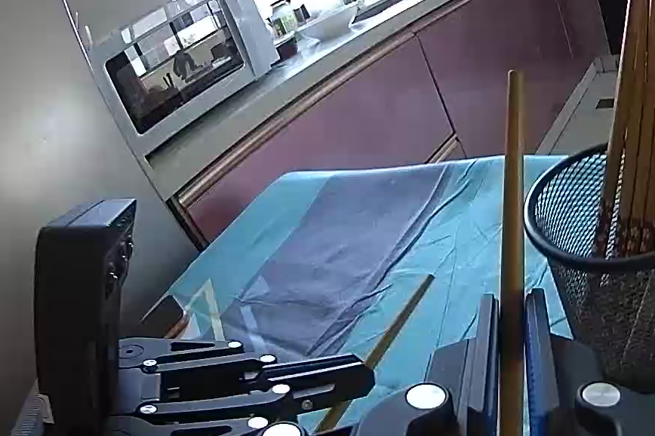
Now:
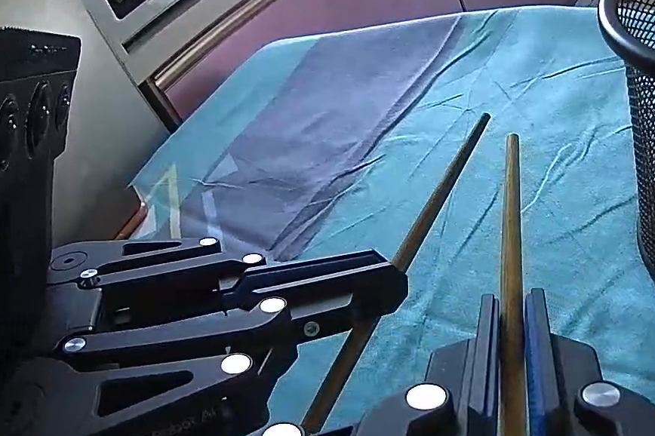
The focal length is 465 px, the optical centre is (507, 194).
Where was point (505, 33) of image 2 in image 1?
[482, 181]
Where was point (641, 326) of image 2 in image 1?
hidden
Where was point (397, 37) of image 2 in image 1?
[397, 181]
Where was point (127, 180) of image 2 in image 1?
[163, 289]
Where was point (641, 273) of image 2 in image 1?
hidden
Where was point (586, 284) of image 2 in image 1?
hidden
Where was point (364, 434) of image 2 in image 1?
on the gripper
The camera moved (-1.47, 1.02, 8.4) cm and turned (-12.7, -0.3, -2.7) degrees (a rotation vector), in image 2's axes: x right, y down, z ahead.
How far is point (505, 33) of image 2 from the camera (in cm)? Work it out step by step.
In image 1: (482, 181)
Lens distortion: too large to triangulate
Depth by eye ≈ 30.7 cm
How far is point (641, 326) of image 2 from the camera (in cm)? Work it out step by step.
In image 1: hidden, so can't triangulate
Depth by eye ≈ 15.1 cm
